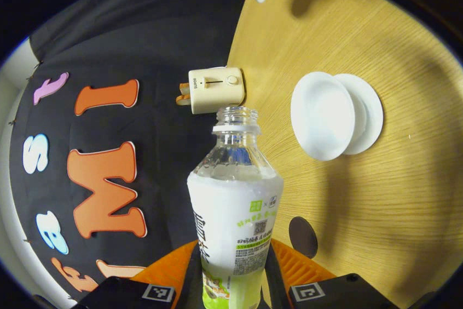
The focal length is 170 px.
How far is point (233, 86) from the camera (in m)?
0.445
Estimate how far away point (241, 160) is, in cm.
10.4
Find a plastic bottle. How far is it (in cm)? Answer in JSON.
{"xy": [234, 182], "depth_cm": 9.3}
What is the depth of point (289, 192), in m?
0.356
